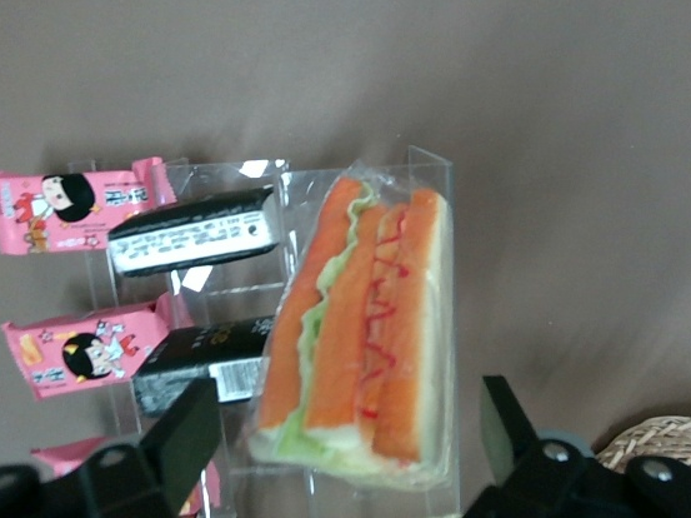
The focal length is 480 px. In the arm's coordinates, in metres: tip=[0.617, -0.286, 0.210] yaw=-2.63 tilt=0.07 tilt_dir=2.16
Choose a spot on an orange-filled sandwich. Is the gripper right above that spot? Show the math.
Orange-filled sandwich: at (359, 330)
Going straight down, the gripper lands at: (353, 383)
Gap right in the image ≈ 0.003 m
Gap up in the image ≈ 0.024 m
Image right, in the arm's axes = (cos(yaw), sin(yaw)) = (cos(-2.63), sin(-2.63)) = (-0.872, -0.490)
Image up, in the arm's axes = (-sin(yaw), cos(yaw)) = (0.490, -0.872)
Move = gap right * image right + gap up * image up = 0.003 * (-0.872, -0.490) + 0.024 * (0.490, -0.872) = (0.009, -0.022) m
New position = tip + move = (0.617, -0.286) + (0.009, -0.022) = (0.626, -0.308) m
Length of the move = sqrt(0.009^2 + (-0.022)^2) = 0.024 m
Lined up (within 0.02 m)? 0.024 >= 0.02, so no
